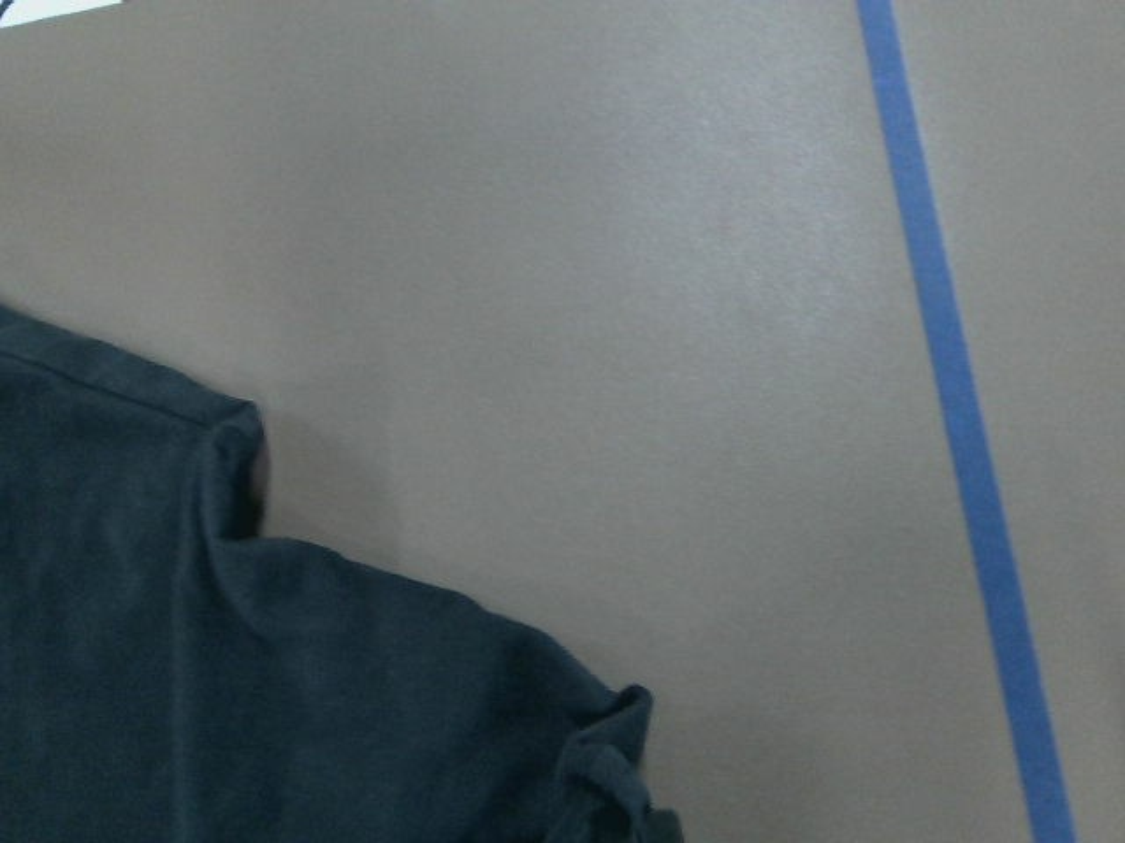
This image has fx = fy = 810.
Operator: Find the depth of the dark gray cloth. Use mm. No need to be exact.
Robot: 230 mm
